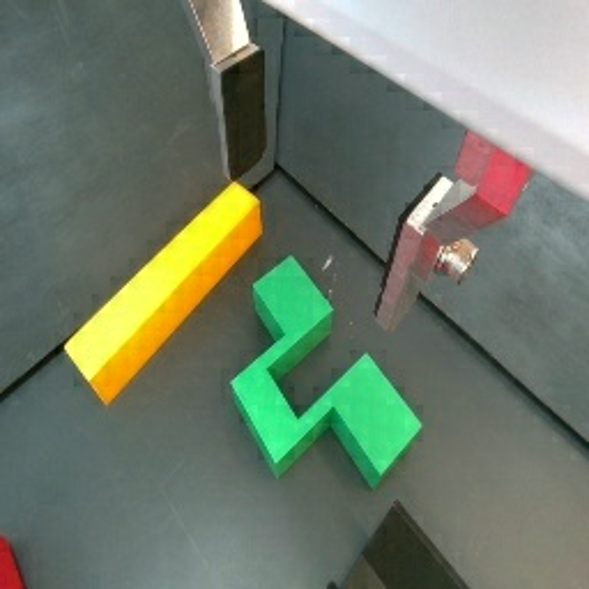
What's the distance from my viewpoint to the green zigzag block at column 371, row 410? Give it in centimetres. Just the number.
27.4
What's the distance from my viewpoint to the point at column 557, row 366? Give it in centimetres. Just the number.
29.1
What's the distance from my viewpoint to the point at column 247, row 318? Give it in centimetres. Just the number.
34.7
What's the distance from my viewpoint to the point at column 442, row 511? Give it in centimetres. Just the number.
26.9
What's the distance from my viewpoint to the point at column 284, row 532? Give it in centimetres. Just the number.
26.2
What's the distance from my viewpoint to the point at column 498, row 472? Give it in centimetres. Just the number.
28.2
